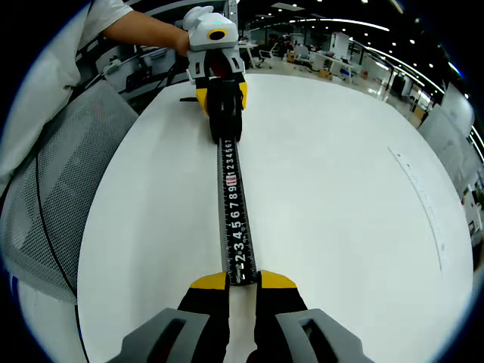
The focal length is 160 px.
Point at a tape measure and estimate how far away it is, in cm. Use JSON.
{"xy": [240, 268], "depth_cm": 11.4}
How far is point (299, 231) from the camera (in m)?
0.147
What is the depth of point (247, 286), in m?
0.115
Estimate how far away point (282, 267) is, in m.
0.129
